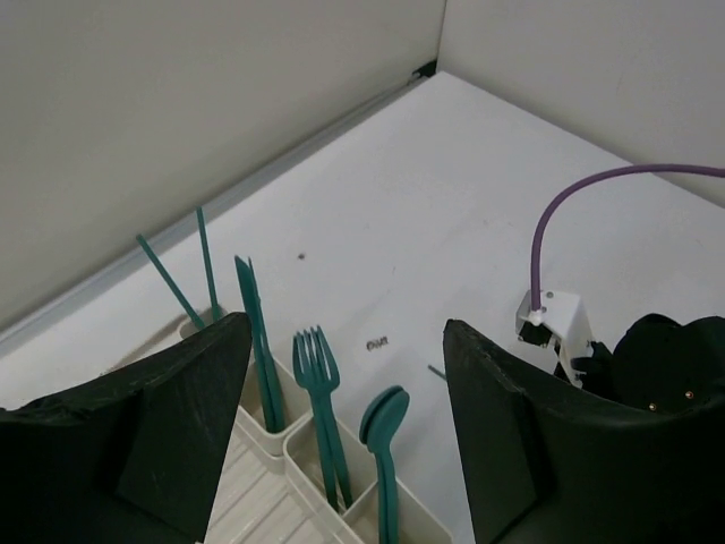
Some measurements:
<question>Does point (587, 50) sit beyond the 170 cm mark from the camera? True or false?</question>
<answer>false</answer>
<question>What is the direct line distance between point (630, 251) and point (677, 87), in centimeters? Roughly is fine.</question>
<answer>The distance is about 25 cm.</answer>
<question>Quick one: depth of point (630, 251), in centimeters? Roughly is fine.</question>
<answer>Approximately 65 cm.</answer>
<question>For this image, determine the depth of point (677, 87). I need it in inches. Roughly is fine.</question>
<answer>Close to 26 in.</answer>
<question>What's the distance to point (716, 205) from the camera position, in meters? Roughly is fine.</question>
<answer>0.70 m, roughly.</answer>
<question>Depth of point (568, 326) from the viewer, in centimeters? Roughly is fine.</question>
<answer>36 cm, roughly.</answer>
